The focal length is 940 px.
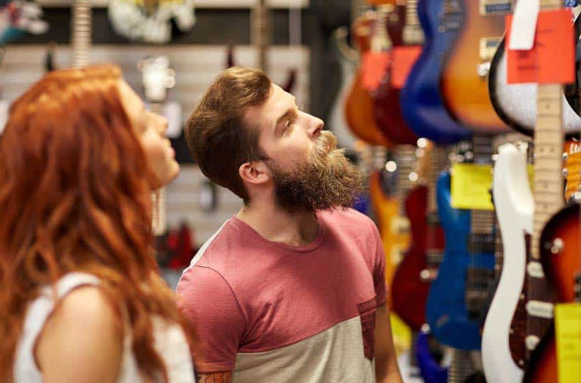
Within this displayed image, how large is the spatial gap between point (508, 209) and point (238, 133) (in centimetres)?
63

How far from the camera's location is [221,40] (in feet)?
19.5

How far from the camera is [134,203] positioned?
4.99 feet

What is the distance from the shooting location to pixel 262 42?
517 cm

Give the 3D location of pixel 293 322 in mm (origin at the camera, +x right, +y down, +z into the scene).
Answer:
(7, 284, 2033)

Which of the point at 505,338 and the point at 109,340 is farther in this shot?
the point at 505,338

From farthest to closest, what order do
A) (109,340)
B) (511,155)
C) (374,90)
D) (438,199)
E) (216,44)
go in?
(216,44), (374,90), (438,199), (511,155), (109,340)

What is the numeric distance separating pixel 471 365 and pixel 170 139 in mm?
3256

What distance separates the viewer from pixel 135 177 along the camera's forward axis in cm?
152

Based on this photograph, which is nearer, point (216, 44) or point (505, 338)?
point (505, 338)

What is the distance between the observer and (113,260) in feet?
4.91

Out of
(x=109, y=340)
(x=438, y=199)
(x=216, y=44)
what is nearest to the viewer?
(x=109, y=340)

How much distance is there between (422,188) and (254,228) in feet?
6.12

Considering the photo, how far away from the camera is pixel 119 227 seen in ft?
4.96

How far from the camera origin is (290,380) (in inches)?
80.0

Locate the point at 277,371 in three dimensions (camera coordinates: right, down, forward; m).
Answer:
(-0.03, 0.39, 2.03)

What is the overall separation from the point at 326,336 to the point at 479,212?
104cm

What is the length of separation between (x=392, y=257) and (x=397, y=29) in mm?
1078

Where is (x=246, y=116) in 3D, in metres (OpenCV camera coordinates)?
(-0.10, -0.17, 2.13)

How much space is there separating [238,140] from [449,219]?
1098 mm

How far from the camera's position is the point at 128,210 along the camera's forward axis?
1505 mm

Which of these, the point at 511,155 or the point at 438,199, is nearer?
the point at 511,155

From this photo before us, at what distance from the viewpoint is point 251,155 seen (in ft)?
7.07
